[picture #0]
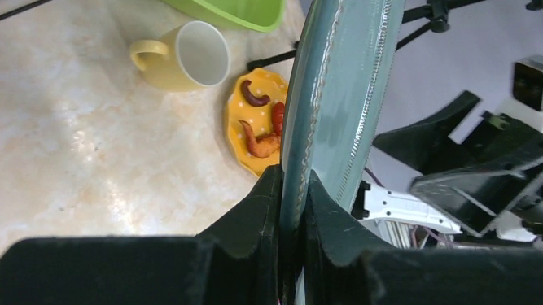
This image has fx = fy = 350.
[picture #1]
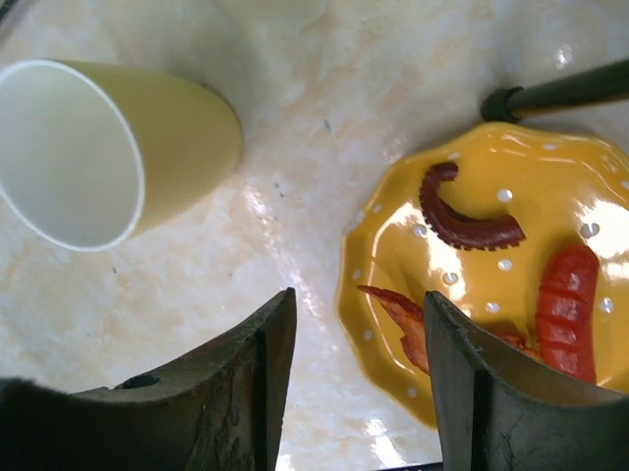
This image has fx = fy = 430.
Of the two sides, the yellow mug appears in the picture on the left.
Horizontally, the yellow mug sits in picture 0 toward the left.
